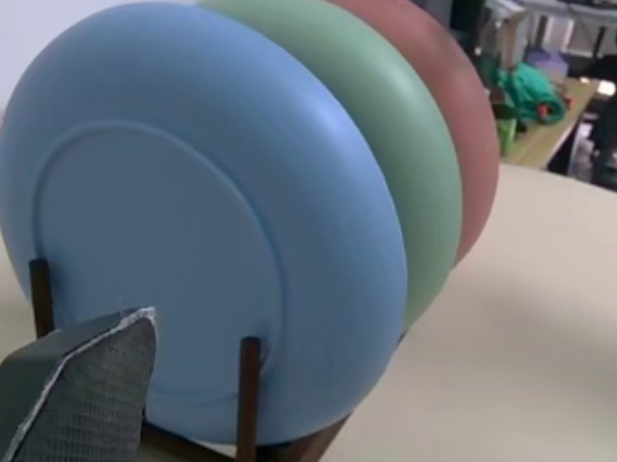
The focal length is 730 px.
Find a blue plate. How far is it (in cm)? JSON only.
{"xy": [187, 176], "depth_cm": 24.7}
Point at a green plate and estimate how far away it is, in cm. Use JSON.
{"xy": [366, 73], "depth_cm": 28.5}
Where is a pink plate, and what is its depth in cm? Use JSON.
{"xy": [409, 30], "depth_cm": 33.8}
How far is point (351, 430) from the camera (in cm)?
35.1
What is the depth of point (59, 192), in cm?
27.5
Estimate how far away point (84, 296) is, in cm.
29.3
